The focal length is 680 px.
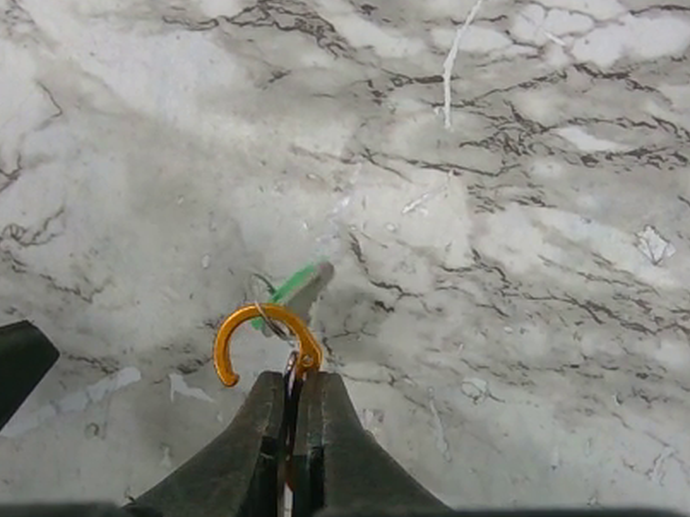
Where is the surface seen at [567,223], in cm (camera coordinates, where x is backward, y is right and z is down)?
(-20.8, 6.8, -1.0)

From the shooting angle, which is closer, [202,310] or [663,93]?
[663,93]

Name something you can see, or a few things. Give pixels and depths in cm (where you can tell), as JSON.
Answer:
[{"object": "orange keyring", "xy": [262, 310]}, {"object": "green-tagged key", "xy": [298, 286], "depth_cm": 21.9}]

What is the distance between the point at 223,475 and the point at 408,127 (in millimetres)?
155

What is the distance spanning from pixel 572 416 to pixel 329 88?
5.12 inches

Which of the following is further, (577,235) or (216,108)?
(216,108)

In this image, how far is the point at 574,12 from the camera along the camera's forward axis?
0.693 ft

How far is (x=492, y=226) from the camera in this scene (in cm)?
21.2

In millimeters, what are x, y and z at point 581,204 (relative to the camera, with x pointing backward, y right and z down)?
(-207, 72, -16)

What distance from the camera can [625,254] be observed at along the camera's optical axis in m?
0.20

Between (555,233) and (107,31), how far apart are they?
0.560 feet

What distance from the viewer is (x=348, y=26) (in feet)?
0.74

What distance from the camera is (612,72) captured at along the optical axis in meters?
0.21

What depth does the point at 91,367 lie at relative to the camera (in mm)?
238

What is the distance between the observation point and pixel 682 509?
19.6 cm

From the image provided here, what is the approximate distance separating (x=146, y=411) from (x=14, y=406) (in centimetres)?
7.5

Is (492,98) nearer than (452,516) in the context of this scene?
No

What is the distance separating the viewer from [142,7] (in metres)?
0.24
